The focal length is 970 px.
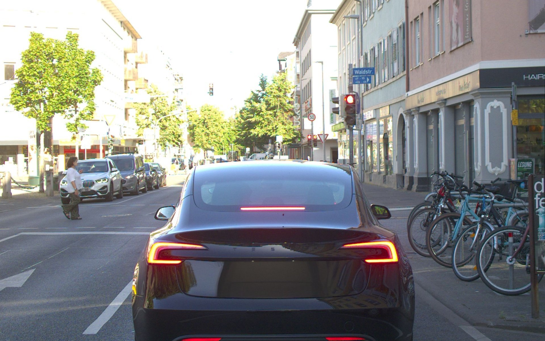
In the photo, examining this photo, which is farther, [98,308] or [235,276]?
[98,308]

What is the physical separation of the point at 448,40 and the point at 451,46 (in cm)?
132

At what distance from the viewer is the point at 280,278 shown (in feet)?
18.8

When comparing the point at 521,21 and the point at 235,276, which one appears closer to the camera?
the point at 235,276

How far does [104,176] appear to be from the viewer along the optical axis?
34626 mm

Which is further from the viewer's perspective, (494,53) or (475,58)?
(475,58)

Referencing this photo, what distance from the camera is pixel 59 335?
8.27m

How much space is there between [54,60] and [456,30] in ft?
65.0

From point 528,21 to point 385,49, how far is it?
70.3 feet

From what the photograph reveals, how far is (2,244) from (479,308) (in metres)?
10.2

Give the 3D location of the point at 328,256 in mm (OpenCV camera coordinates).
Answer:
(336, 515, 5629)

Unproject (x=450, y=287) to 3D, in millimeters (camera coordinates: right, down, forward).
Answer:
(2010, 1340, 10894)

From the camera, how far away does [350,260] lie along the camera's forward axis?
225 inches

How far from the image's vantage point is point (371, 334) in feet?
18.9

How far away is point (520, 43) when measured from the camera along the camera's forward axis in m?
27.0

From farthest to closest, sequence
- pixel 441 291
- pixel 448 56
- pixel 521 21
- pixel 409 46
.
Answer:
pixel 409 46, pixel 448 56, pixel 521 21, pixel 441 291

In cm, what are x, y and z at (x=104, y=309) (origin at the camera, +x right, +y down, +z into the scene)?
(-163, 140, 958)

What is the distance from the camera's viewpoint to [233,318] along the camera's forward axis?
5593 mm

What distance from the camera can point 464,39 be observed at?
30460 mm

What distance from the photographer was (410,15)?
4131 centimetres

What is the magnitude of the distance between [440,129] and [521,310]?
28.3 m

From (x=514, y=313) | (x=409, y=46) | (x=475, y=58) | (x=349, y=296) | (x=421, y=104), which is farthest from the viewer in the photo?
(x=409, y=46)

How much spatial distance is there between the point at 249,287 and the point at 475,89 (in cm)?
2405
